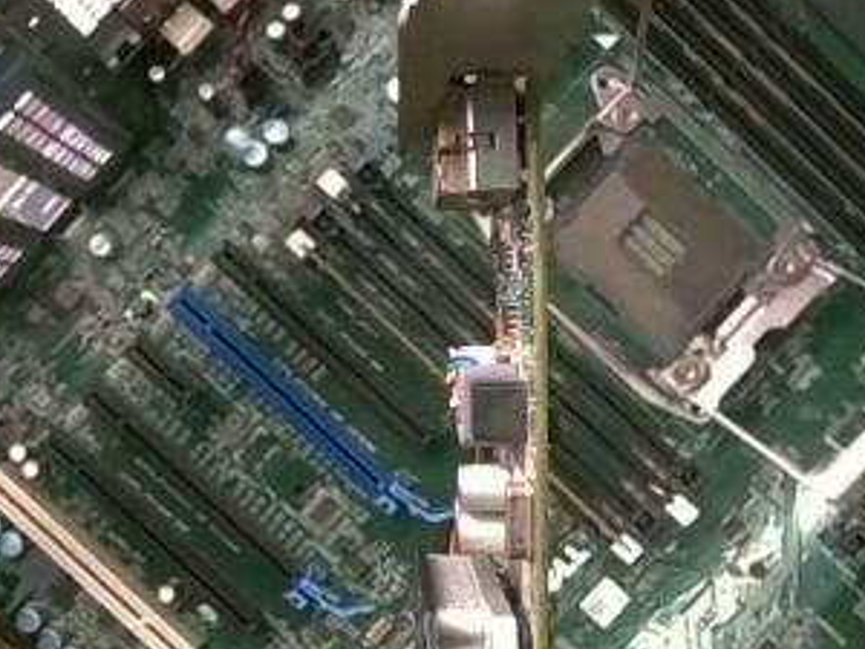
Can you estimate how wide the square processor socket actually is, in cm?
5.7 centimetres.
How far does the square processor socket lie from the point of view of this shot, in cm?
36.4 centimetres.
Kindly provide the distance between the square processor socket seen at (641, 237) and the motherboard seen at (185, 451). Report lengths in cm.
16.2 centimetres.
